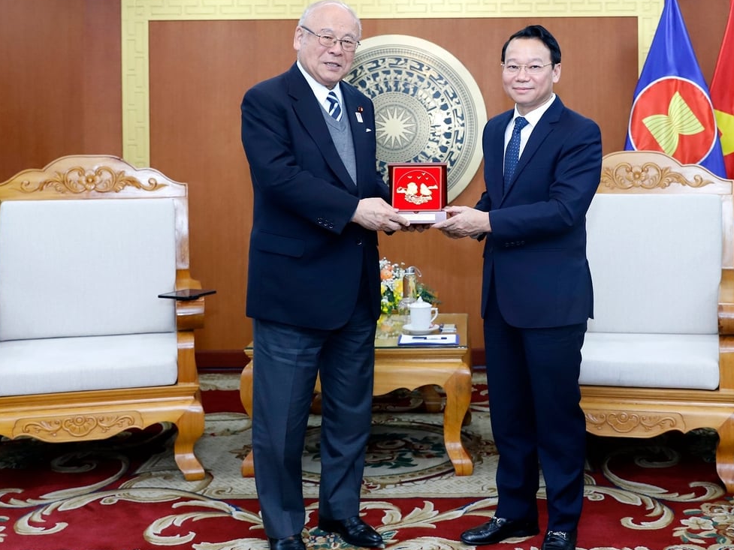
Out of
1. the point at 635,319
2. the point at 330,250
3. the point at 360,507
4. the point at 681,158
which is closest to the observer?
the point at 330,250

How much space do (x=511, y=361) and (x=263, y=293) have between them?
70cm

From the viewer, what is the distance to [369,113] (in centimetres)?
238

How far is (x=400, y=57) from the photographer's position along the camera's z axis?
4686 millimetres

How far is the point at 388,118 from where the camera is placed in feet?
15.6

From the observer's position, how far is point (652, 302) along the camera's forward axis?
328 cm

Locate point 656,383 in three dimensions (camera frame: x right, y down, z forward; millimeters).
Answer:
(991, 373, 2850)

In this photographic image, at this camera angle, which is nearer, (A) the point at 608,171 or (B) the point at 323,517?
(B) the point at 323,517

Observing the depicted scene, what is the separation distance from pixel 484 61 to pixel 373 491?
2736 mm

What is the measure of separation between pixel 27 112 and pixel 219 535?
3.07 metres

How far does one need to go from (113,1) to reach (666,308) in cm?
337

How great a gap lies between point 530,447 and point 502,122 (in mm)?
911

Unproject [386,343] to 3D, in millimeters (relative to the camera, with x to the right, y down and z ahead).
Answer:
(73, 253, 3118)

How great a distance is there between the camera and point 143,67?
4.76 m

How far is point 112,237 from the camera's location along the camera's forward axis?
3.42m

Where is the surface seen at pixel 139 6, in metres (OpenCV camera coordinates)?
(-1.27, -1.50, 4.73)

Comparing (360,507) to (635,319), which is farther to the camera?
(635,319)

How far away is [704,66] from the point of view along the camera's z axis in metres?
4.56

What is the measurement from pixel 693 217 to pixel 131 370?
220 centimetres

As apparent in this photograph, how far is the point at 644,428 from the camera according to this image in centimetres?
286

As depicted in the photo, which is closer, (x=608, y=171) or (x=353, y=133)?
(x=353, y=133)

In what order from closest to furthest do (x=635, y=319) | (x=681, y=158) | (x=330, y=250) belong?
(x=330, y=250) < (x=635, y=319) < (x=681, y=158)

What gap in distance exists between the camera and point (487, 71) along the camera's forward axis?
4.69 metres
